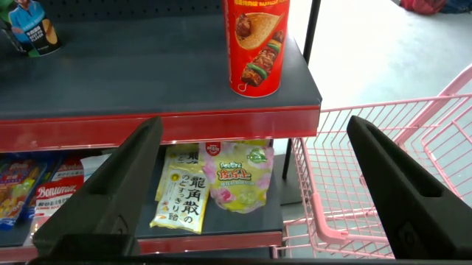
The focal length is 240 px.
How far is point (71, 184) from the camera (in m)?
0.649
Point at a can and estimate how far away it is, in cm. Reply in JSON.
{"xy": [256, 18], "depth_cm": 22.5}
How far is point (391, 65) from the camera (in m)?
2.034
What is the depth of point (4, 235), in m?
0.596
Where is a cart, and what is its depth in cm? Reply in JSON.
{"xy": [335, 235], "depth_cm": 39.3}
